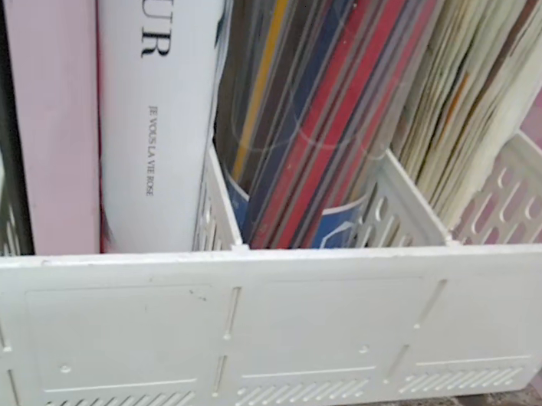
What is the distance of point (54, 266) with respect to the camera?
0.496 ft

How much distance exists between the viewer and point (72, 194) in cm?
15.8

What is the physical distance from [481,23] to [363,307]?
12.2 cm

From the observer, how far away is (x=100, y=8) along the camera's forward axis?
7.09 inches

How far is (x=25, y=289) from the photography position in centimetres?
15.3

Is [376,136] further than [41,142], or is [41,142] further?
[376,136]

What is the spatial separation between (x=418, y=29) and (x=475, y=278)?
87 millimetres

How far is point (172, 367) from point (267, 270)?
0.056 m

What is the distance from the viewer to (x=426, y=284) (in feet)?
0.664

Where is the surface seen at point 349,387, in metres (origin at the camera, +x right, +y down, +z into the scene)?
(0.035, 0.080, 0.233)

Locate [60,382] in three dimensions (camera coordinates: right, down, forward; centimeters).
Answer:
(-8.1, 6.4, 18.2)

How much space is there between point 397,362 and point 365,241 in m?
0.058

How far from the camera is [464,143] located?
10.61 inches

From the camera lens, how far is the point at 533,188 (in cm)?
27.4

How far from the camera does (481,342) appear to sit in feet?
0.777

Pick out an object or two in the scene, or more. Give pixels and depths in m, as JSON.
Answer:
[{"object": "white file rack", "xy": [129, 338], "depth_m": 0.178}]

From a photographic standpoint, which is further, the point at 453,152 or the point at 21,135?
the point at 453,152

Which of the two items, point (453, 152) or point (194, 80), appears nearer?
point (194, 80)
